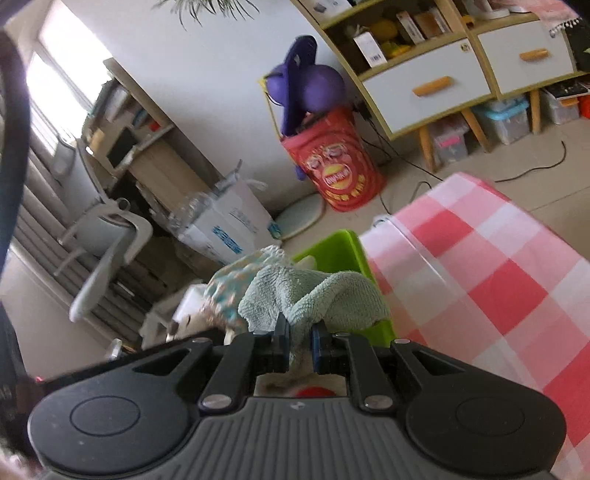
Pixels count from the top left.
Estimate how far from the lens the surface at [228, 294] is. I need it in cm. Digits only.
20
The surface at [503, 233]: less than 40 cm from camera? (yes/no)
yes
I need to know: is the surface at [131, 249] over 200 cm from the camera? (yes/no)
no
